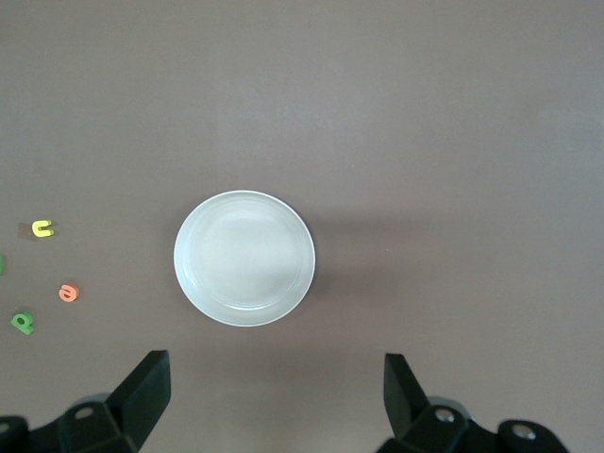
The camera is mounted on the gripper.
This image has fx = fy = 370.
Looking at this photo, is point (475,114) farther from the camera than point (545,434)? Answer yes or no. yes
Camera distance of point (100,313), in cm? 55.4 cm
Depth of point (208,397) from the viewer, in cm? 57.7 cm
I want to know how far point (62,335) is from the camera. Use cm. 56.0 cm
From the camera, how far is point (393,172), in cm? 51.6 cm
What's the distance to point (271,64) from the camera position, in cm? 49.0 cm
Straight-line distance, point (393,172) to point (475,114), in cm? 13.6 cm
